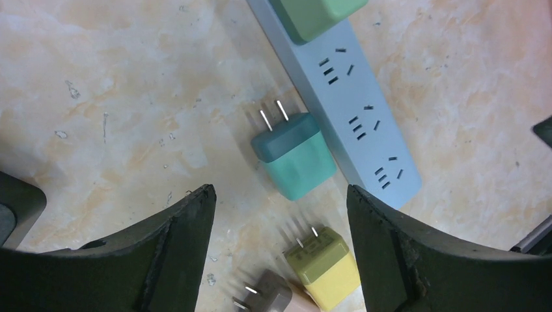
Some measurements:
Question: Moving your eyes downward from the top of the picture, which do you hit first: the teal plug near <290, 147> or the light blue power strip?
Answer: the light blue power strip

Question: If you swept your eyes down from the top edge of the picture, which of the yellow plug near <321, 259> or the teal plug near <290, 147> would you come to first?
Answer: the teal plug

